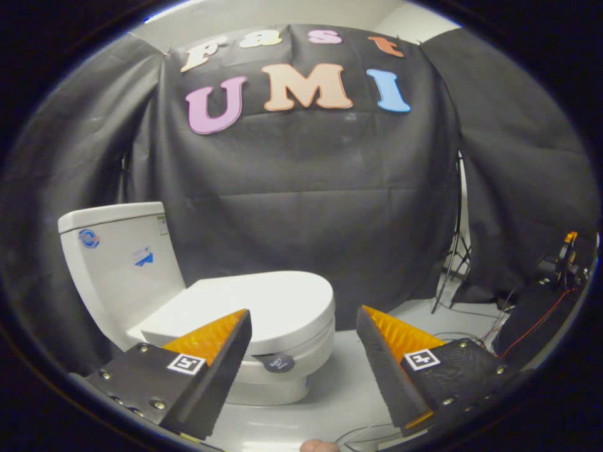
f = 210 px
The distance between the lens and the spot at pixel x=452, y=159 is 29 in.
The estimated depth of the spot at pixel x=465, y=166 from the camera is 29 in.
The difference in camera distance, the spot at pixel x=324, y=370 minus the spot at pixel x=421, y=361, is 19 in.
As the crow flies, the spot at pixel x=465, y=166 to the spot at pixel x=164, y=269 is 53 in.
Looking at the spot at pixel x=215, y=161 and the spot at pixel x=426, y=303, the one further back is the spot at pixel x=426, y=303.
